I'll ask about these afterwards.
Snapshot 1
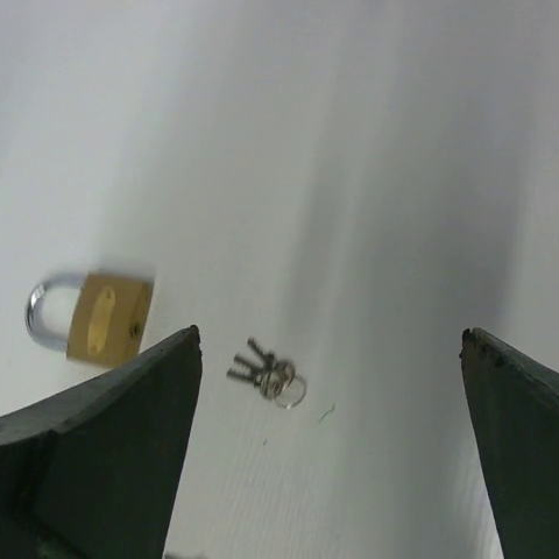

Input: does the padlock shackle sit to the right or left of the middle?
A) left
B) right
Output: A
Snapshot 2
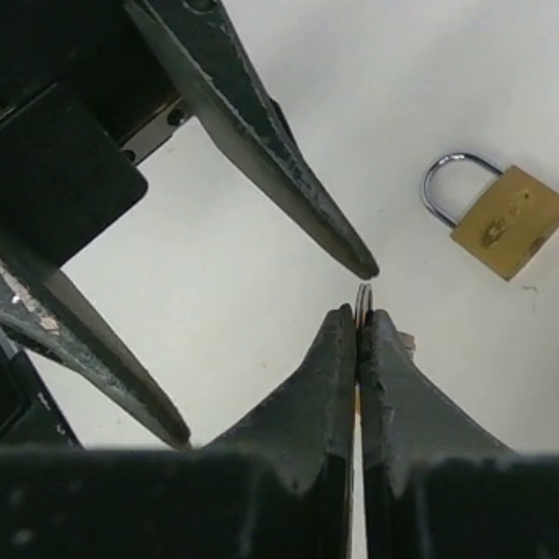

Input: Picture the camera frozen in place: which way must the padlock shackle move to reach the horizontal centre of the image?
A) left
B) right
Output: A
